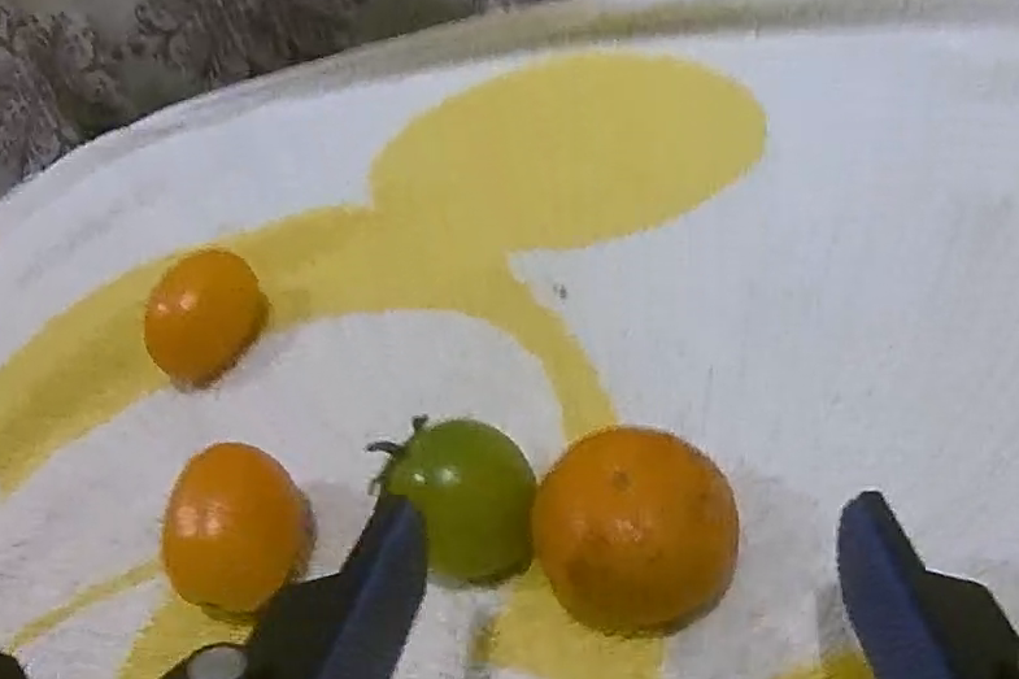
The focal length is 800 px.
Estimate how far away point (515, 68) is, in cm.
34.4
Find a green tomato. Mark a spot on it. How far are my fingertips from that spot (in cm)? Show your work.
Where the fingertips would meet: pixel (632, 526), depth ~ 12.9 cm
Green tomato: pixel (465, 473), depth ~ 15.5 cm
Ahead = object depth - fingertip depth = 15.5 - 12.9 = 2.6 cm
Right of the fingertips ~ -3.3 cm
Down from the fingertips ~ -0.3 cm
Total distance = sqrt(ahead**2 + right**2 + down**2) = sqrt(2.6**2 + (-3.3)**2 + (-0.3)**2) = 4.2 cm
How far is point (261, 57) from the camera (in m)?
0.453
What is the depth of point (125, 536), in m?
0.191
